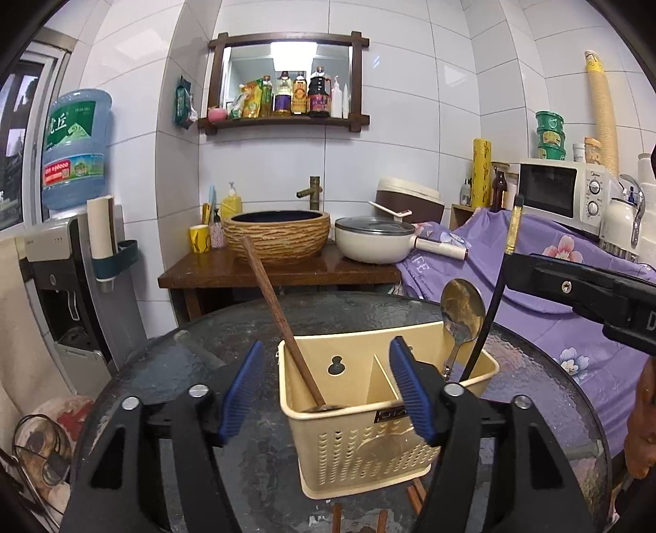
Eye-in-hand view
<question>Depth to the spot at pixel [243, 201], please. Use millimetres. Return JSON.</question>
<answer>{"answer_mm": 1075}</answer>
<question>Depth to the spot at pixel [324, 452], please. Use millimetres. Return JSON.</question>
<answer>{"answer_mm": 130}</answer>
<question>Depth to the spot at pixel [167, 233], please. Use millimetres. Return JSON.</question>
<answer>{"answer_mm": 758}</answer>
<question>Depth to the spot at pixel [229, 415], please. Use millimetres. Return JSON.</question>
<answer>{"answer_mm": 67}</answer>
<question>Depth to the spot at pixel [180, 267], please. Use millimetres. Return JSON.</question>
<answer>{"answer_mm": 777}</answer>
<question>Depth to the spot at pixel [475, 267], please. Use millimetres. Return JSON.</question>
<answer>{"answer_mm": 716}</answer>
